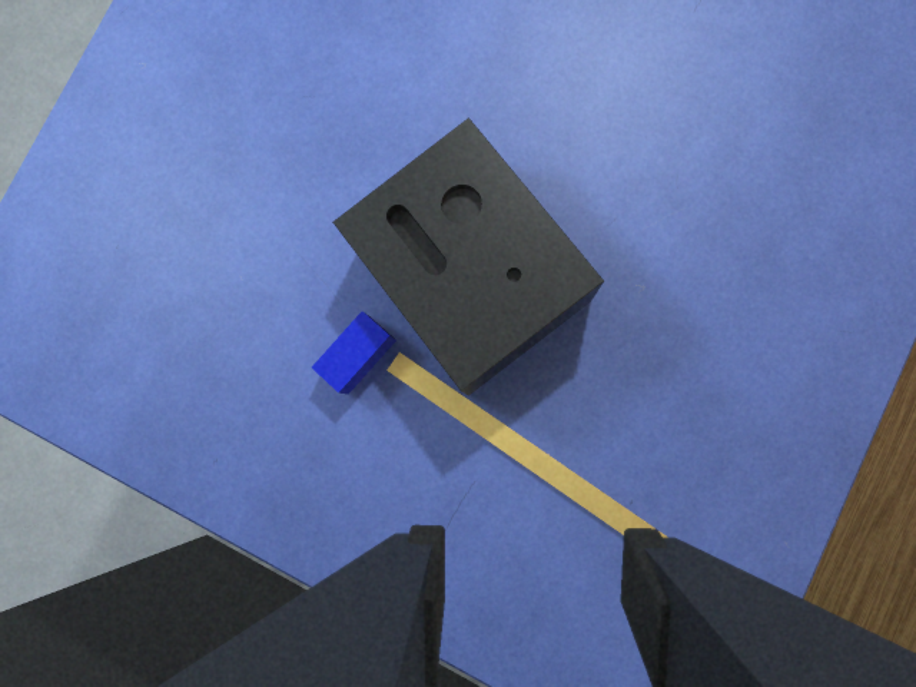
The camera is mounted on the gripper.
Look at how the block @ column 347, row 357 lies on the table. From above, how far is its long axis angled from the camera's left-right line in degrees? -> 48 degrees.
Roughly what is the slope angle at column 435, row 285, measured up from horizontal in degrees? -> 0 degrees.
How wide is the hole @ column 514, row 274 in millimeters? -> 8 mm.
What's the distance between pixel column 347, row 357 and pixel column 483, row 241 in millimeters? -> 114 mm.
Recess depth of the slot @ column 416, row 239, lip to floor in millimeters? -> 11 mm.
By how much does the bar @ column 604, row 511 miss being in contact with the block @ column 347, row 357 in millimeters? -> 7 mm.
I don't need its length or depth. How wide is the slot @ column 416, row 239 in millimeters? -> 13 mm.
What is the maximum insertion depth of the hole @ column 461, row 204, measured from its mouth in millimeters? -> 7 mm.
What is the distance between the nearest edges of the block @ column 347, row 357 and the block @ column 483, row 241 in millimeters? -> 16 mm.
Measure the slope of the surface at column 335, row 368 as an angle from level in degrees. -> 0 degrees.
